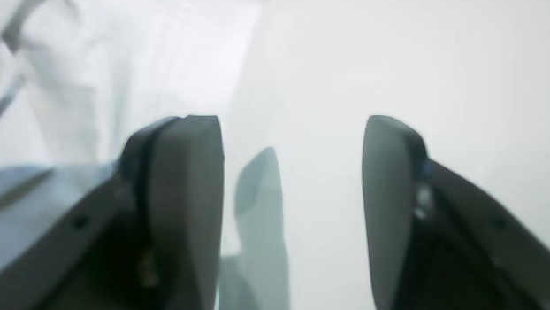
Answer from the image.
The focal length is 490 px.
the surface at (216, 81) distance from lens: 6.5 inches.
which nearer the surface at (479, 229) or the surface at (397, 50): The surface at (479, 229).
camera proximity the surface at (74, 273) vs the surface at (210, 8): The surface at (74, 273).
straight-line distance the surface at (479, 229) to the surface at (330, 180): 4.2 inches.
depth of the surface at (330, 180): 7.0 inches.
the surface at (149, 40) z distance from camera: 6.3 inches.
